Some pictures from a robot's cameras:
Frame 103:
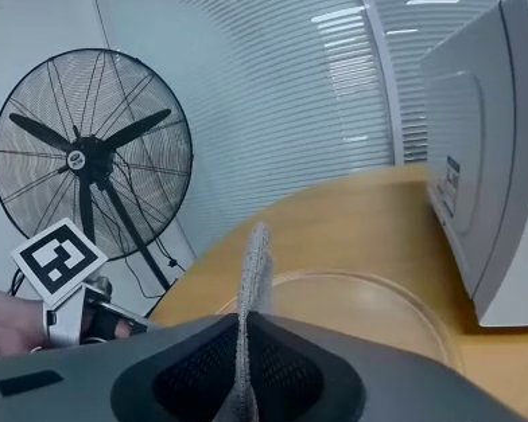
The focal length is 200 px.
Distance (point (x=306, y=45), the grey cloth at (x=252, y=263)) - 73 cm
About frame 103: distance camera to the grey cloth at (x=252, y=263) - 13 cm
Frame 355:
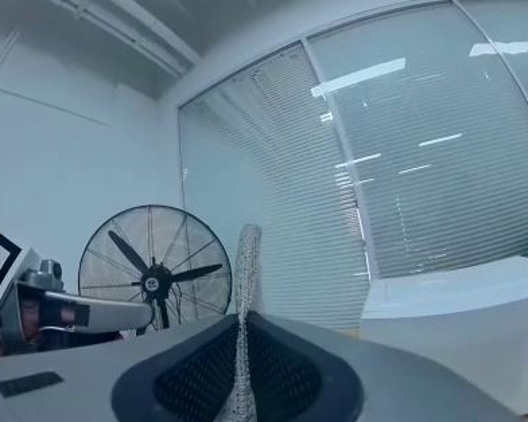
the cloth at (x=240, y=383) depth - 9 cm
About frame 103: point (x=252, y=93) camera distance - 68 cm
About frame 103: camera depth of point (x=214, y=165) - 87 cm
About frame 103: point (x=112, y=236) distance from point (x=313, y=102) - 90 cm
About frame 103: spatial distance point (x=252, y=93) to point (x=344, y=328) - 75 cm
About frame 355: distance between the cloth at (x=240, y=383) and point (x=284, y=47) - 160 cm
